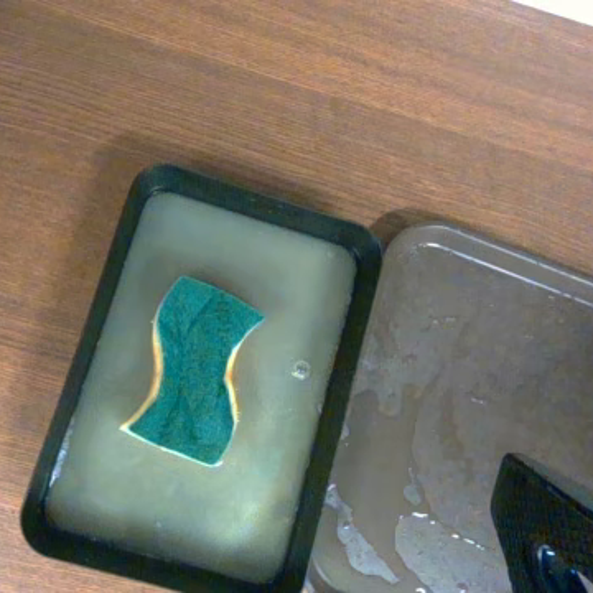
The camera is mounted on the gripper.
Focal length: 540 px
### The narrow dark tray @ (61, 544) would vanish from the frame earliest under a pan in which direction, right or left?
Right

### After a quarter turn to the left, which edge would the narrow dark tray @ (61, 544) be closer to, the top or bottom?
Bottom

### After the wrist spins the camera 180 degrees about its viewing axis, where does the brown tray @ (522, 361) appear, right or left?
Left

